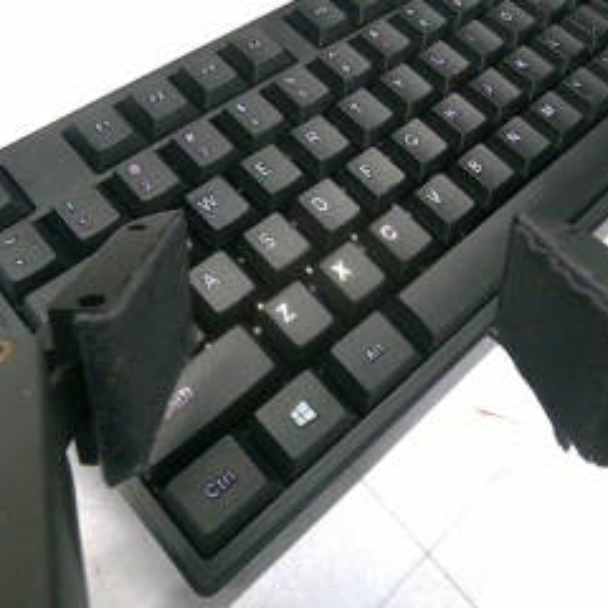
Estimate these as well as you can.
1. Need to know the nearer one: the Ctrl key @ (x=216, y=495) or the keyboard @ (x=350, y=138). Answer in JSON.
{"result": "Ctrl key"}
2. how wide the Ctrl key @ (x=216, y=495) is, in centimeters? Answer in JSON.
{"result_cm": 2.0}
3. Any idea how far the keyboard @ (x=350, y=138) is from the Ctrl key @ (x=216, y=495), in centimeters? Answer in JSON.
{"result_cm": 10.9}
